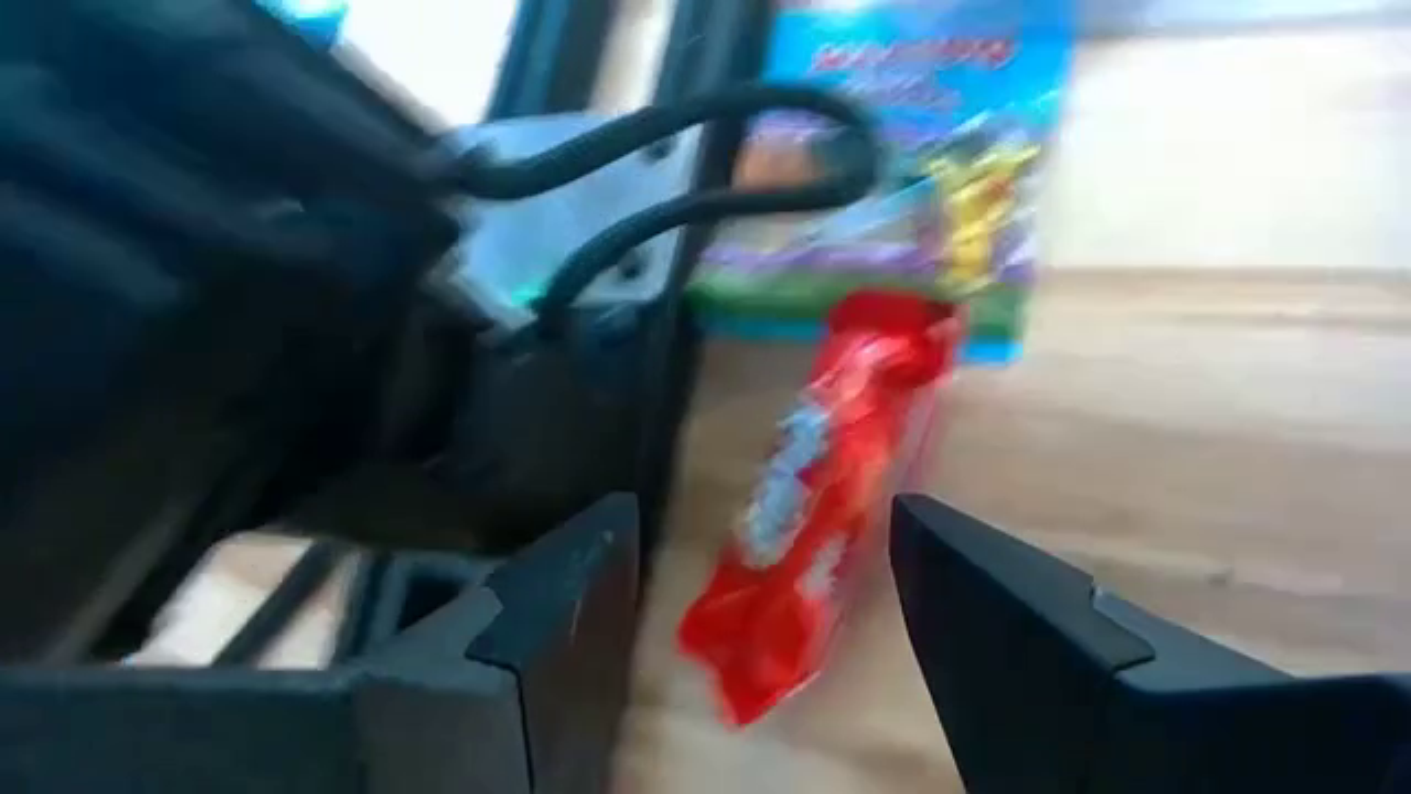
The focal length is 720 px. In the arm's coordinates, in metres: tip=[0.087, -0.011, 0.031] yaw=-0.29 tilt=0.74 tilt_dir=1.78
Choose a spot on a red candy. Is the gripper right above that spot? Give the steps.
Red candy: pixel (816, 497)
Spot straight below the gripper: (823, 543)
Error right in the image ≈ 0.000 m
Error up in the image ≈ 0.008 m
Image right, in the arm's axes = (cos(yaw), sin(yaw)) = (cos(-0.29), sin(-0.29)) = (0.958, -0.286)
Image up, in the arm's axes = (-sin(yaw), cos(yaw)) = (0.286, 0.958)
Move = error right × image right + error up × image up = 0.000 × (0.958, -0.286) + 0.008 × (0.286, 0.958) = (0.002, 0.008) m
Goal = tip + move = (0.087, -0.011) + (0.002, 0.008) = (0.089, -0.003) m
Length of the move = √(0.002² + 0.008²) = 0.008 m
Lined up (within 0.02 m)? 0.008 < 0.02, so yes
